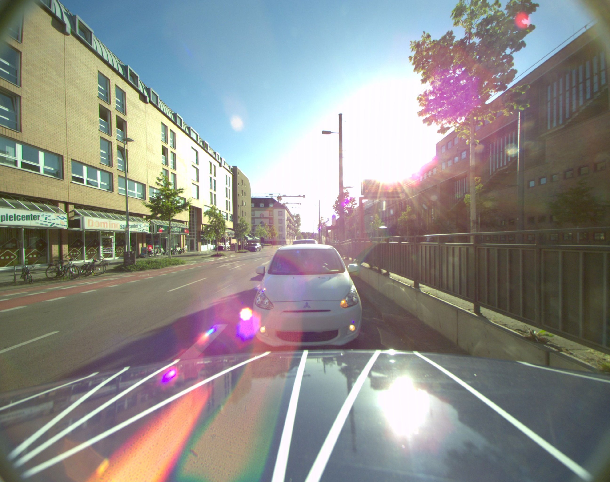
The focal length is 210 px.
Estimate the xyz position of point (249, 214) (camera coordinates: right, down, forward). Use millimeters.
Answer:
(-16417, -8288, 61746)

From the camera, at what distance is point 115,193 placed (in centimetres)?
1950

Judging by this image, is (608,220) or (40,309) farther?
(608,220)

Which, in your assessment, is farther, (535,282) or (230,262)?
(230,262)

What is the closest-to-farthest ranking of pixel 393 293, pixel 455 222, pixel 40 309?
pixel 393 293
pixel 40 309
pixel 455 222

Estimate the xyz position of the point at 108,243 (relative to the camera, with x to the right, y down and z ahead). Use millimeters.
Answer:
(-18195, 0, 19666)

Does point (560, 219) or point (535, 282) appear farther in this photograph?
point (560, 219)

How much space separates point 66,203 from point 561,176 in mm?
45341

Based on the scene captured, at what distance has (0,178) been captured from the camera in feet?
40.0

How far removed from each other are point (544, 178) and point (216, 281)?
121 ft

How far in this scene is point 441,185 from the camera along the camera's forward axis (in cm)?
4313

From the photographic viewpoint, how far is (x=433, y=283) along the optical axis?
3.40 m

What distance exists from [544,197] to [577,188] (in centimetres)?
618

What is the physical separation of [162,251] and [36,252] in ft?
38.1

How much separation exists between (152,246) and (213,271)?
1720cm

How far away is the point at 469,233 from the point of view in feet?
118

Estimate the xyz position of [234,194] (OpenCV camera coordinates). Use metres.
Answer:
(-17.16, -11.67, 51.46)

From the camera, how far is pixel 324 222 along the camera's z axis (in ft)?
121

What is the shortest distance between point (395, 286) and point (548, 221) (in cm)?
3178

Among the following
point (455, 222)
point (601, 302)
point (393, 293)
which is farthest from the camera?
point (455, 222)

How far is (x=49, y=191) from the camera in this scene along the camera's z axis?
1451 cm

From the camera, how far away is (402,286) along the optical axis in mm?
4787

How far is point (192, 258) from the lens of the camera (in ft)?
78.3
